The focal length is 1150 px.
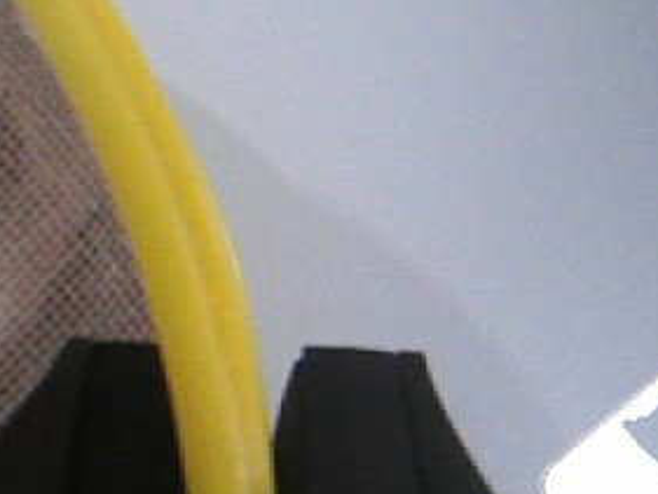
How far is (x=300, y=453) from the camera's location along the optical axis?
0.322 feet

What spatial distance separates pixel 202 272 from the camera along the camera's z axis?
0.303ft

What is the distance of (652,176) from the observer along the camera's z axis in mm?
241

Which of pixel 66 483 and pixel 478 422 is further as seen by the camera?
pixel 478 422

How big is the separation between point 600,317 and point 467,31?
0.064 meters

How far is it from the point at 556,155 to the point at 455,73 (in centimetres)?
2.7

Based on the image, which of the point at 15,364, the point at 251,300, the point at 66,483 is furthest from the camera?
the point at 251,300

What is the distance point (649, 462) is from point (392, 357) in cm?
13.4

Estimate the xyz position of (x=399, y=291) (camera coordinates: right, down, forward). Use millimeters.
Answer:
(14, 9, 232)

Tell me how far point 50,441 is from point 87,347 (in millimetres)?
19

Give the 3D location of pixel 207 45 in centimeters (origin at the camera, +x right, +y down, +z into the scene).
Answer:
(-2.5, -4.1, 23.3)

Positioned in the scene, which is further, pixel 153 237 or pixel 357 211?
pixel 357 211

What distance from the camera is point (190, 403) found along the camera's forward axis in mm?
92

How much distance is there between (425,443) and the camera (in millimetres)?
101

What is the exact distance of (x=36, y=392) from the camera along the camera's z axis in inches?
3.99

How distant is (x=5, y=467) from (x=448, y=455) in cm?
3.7

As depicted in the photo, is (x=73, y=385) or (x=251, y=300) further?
(x=251, y=300)

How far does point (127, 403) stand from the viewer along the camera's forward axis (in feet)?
0.338

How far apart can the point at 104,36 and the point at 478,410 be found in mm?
154

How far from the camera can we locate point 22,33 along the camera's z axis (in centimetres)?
14.1

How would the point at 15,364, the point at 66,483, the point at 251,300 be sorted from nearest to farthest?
1. the point at 66,483
2. the point at 15,364
3. the point at 251,300

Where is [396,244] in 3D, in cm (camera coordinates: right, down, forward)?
(1.4, -0.1, 23.3)

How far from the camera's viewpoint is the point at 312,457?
0.096 metres
